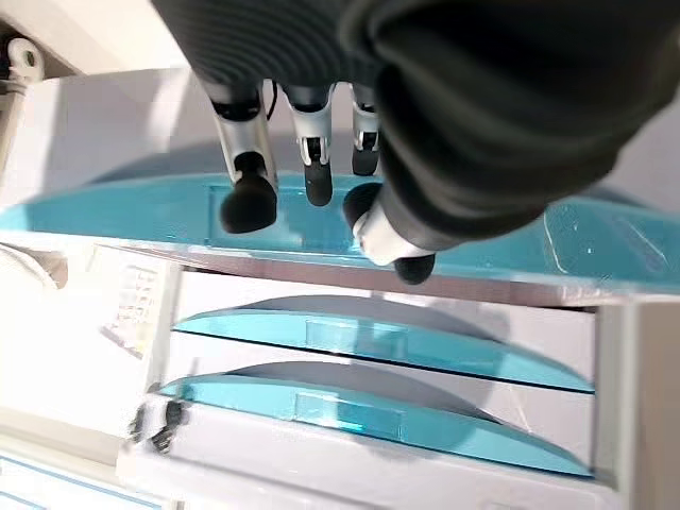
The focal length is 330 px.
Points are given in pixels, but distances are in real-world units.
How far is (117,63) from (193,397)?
1.161 metres

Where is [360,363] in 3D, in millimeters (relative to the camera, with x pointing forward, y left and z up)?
(304, -25, -77)

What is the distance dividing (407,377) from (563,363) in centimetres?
12.5

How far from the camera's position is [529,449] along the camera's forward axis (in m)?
0.266

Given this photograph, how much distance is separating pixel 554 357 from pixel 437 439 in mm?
118

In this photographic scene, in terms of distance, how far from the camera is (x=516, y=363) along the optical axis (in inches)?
10.84

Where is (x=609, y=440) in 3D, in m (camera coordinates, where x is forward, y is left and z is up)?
(0.256, -0.213, -0.123)

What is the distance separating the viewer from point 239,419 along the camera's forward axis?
32.6 cm

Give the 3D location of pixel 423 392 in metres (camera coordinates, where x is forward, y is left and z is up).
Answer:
(0.289, -0.079, -0.098)

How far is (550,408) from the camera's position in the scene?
10.52 inches

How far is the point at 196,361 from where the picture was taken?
0.350m

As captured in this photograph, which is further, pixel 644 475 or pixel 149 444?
pixel 149 444

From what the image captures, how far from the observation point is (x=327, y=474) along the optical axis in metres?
0.300

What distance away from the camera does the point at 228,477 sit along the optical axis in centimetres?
31.9

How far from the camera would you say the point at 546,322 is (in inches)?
10.90

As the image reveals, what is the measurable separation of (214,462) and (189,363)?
0.332 feet

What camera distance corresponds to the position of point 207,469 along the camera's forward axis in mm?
326

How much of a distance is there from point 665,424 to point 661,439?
0.012 metres

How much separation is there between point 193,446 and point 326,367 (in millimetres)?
161
